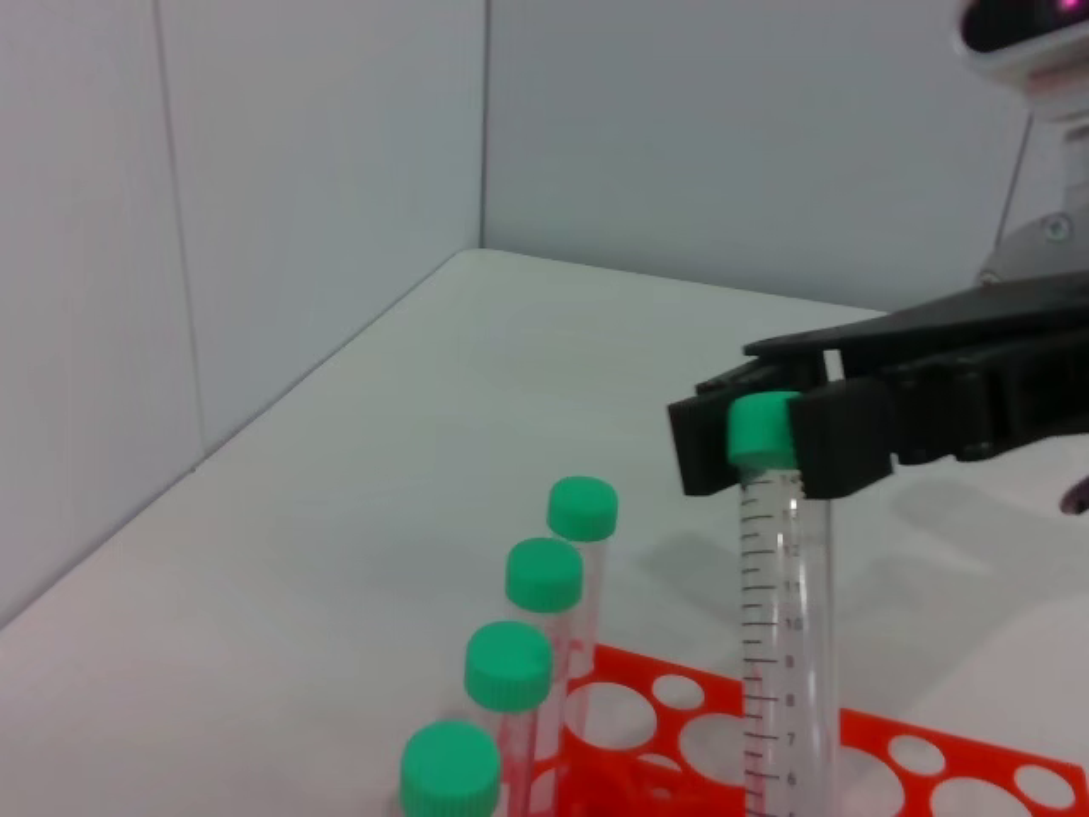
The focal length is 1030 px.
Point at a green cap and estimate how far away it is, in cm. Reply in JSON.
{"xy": [451, 758], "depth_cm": 21.5}
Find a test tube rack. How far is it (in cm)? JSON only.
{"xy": [603, 782], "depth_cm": 30.0}
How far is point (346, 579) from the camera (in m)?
0.445
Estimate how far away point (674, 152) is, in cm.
75.8
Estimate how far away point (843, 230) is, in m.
0.749
